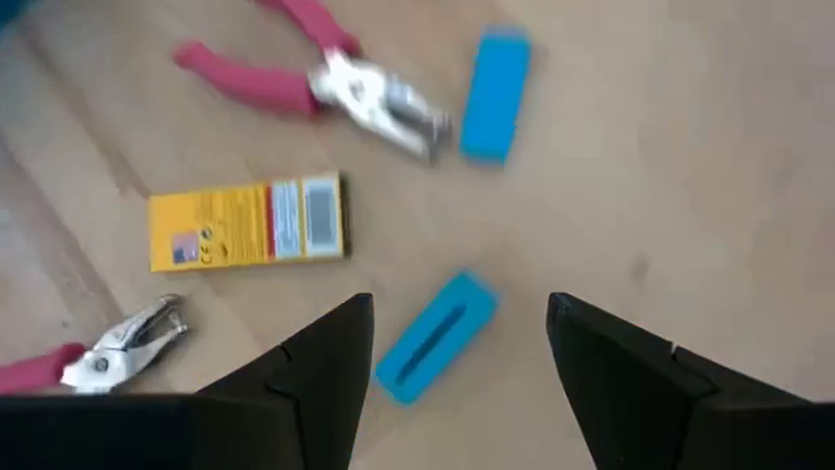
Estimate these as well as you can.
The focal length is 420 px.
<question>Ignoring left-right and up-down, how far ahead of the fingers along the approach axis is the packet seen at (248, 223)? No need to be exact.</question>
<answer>9 centimetres.</answer>
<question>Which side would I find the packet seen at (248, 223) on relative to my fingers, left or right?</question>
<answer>Left.</answer>
